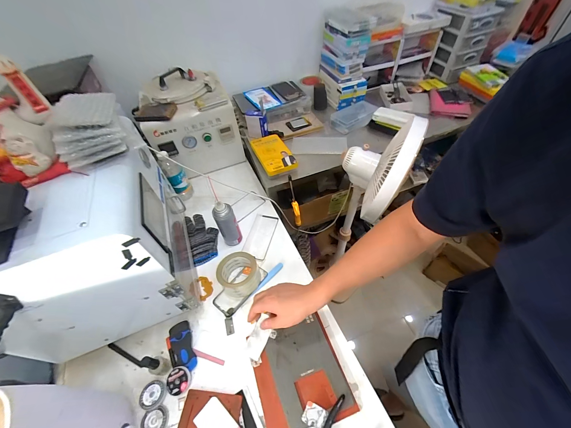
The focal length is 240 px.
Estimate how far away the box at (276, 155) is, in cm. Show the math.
Opposite edges: (263, 137), (284, 172)
Physical size ≈ 14.1 cm
Size in pixels = √((284 − 263)² + (172 − 137)²) = 41 px
Depth = focal length × physical size ÷ size in pixels = 240 × 14.1 ÷ 41 = 82.5 cm
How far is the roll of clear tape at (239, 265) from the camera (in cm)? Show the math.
Opposite edges: (238, 251), (238, 298)
Physical size ≈ 11.6 cm
Size in pixels = 298 − 251 = 47 px
Depth = focal length × physical size ÷ size in pixels = 240 × 11.6 ÷ 47 = 59.2 cm
